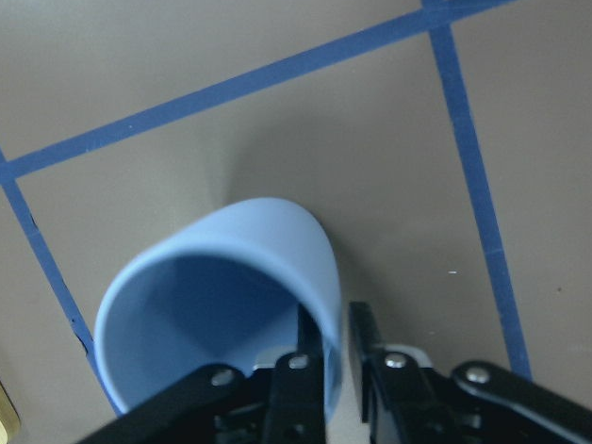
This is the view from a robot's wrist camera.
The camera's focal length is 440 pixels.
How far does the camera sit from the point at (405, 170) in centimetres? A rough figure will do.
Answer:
Around 22 cm
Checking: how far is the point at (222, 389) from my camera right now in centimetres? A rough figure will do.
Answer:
Around 10 cm
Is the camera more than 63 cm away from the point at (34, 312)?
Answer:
No
